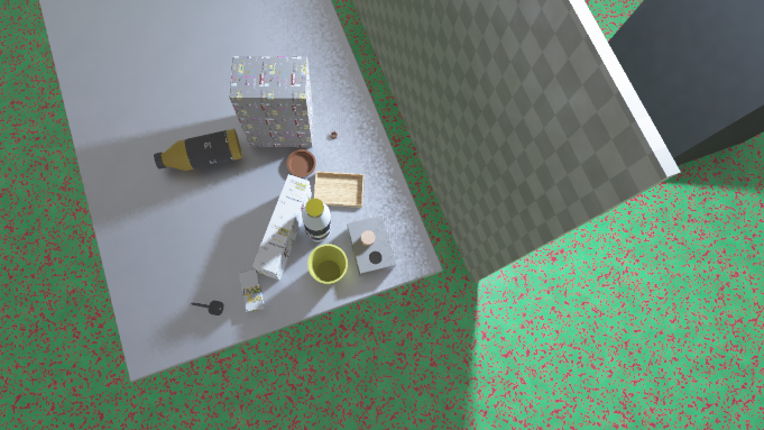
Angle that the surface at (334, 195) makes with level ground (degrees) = 0
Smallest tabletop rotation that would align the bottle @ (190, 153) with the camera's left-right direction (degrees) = 15
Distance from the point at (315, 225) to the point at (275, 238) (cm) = 7.8
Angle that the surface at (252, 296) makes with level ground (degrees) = 0
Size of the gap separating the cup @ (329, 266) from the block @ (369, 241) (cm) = 2.4
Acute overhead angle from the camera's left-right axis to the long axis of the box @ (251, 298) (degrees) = 75
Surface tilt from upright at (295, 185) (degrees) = 90
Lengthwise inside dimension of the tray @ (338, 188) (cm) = 8.9
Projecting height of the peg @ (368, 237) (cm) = 1.6
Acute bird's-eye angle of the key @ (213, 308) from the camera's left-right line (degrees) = 10
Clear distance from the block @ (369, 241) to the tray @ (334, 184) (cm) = 3.3
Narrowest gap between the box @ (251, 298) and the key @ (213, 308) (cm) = 4.0
